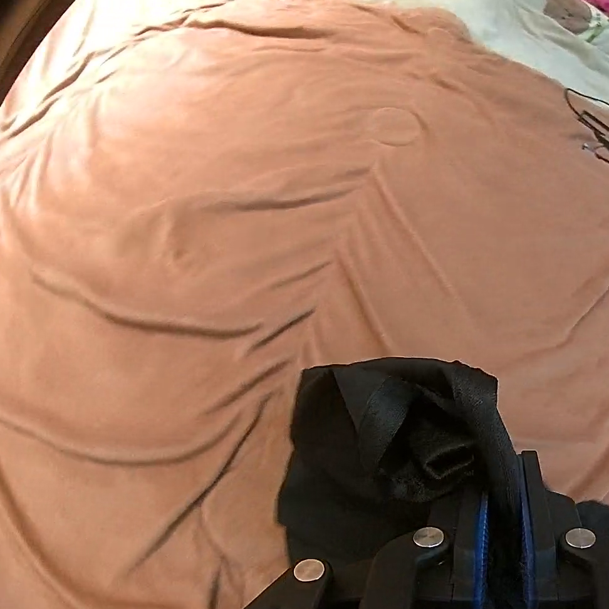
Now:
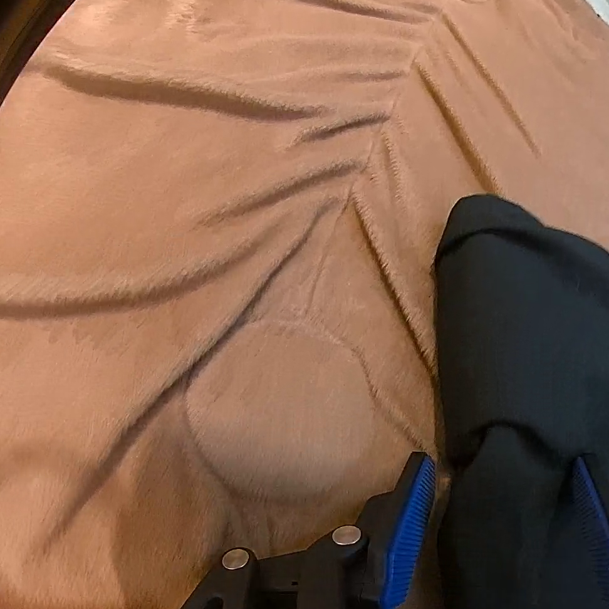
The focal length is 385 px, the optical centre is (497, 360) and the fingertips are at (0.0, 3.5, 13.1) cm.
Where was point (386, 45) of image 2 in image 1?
[312, 241]
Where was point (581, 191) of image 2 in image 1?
[498, 319]
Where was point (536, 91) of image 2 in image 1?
[456, 228]
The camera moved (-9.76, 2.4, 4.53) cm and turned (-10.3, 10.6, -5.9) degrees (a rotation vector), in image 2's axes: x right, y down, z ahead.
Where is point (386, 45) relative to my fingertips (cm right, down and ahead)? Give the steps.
Same point in image 1: (312, 241)
Lens distortion: significant, but it mostly cancels in the depth
With the camera's turn undone = (312, 241) rotated by (10.3, -10.6, 5.9) degrees = (213, 112)
Shift in x = 213 − 386 = -173 px
Pixels from centre = 213 − 497 = -284 px
Depth = (focal length × move right − pixels from centre × move ahead) / shift = (385 × (-9.76) − (-284) × 4.53) / (-173) = (-3757.6 − (-1286.52)) / (-173) = -2471.08 / (-173) = 14.3 cm
Right of the camera ≈ -5.7 cm
Down from the camera ≈ -16.3 cm
Offset = (right, down, depth) − fingertips = (-5.7, -16.3, 14.3) − (0.0, 3.5, 13.1) = (-5.7, -19.8, 1.2) cm
Between the fingers? no
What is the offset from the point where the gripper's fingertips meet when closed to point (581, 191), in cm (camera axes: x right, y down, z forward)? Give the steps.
Same point in image 1: (498, 319)
Lens distortion: significant, but it mostly cancels in the depth
With the camera's turn undone = (498, 319) rotated by (10.3, -10.6, 5.9) degrees = (433, 242)
Shift in x = 433 − 581 = -148 px
Pixels from centre = 433 − 497 = -64 px
Depth = (focal length × move right − pixels from centre × move ahead) / shift = (385 × (-9.76) − (-64) × 4.53) / (-148) = (-3757.6 − (-289.92)) / (-148) = -3467.68 / (-148) = 23.4 cm
Right of the camera ≈ 5.5 cm
Down from the camera ≈ -11.2 cm
Offset = (right, down, depth) − fingertips = (5.5, -11.2, 23.4) − (0.0, 3.5, 13.1) = (5.5, -14.7, 10.3) cm
Between the fingers? no
